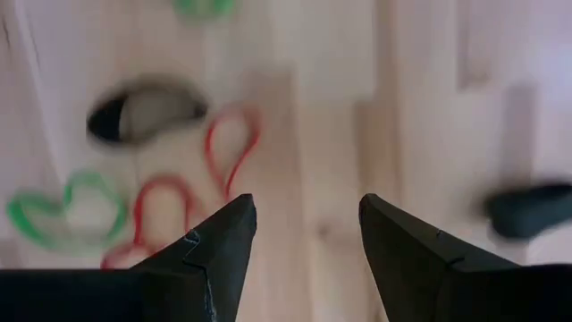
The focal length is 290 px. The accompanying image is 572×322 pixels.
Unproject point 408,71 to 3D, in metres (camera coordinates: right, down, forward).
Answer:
(0.065, -0.046, 0.151)

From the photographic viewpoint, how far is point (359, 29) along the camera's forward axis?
0.483 ft

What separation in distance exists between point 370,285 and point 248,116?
122 millimetres

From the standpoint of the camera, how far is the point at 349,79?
0.151 metres

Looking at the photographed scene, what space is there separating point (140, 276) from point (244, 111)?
125 millimetres

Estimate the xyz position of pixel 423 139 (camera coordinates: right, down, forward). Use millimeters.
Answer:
(75, -11, 157)

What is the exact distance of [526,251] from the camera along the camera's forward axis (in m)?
0.170

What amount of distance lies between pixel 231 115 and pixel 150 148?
0.047m

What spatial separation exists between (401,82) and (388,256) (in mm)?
102

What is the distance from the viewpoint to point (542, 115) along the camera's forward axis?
0.156 meters

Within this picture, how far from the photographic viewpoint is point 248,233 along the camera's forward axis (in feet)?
0.307

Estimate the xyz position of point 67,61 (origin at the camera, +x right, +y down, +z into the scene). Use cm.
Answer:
(-11.2, -5.0, 14.8)

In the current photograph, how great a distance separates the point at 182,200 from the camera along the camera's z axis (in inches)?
6.36

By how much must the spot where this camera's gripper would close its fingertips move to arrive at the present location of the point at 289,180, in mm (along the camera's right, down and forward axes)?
(-8, -7, 51)

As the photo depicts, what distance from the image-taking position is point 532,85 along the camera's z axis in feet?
0.502

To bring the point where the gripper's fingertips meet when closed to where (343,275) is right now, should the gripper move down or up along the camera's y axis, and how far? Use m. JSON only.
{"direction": "down", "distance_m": 0.051}

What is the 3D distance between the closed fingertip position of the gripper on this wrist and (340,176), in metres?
0.056

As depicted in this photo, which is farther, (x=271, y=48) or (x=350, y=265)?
(x=350, y=265)

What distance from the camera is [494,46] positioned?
0.149 metres

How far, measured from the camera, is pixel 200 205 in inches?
6.39

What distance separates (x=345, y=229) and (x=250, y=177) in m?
0.062

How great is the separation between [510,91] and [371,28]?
0.083 metres

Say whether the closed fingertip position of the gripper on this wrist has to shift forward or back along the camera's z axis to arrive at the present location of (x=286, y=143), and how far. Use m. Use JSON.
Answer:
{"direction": "forward", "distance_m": 0.048}
